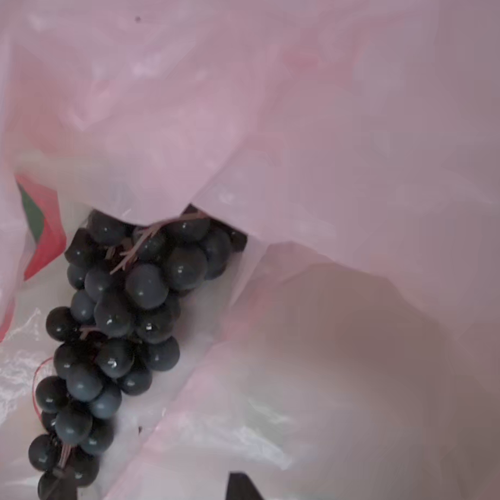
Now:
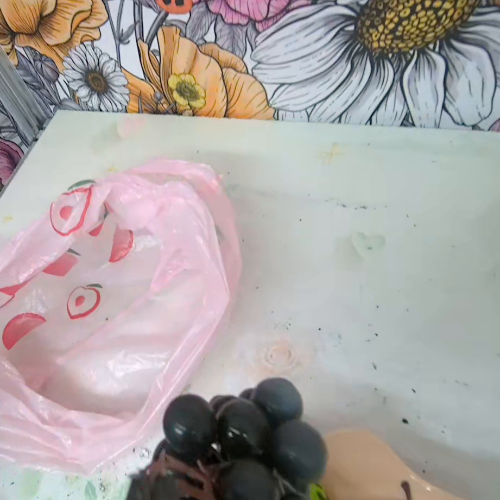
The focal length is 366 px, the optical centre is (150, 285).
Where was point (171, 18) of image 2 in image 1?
out of view
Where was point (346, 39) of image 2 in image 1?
out of view
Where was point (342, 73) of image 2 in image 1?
out of view
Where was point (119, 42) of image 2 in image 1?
out of view
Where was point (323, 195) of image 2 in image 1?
out of view
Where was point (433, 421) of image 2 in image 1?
out of view
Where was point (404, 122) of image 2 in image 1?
out of view
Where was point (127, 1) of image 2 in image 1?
out of view
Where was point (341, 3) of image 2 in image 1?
out of view
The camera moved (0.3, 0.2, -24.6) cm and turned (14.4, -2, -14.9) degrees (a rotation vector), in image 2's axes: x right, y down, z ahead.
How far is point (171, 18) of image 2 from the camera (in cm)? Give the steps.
In image 1: out of view, so can't triangulate
Depth ≈ 48.0 cm
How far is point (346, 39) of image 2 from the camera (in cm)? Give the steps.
In image 1: out of view, so can't triangulate
Depth ≈ 41.6 cm
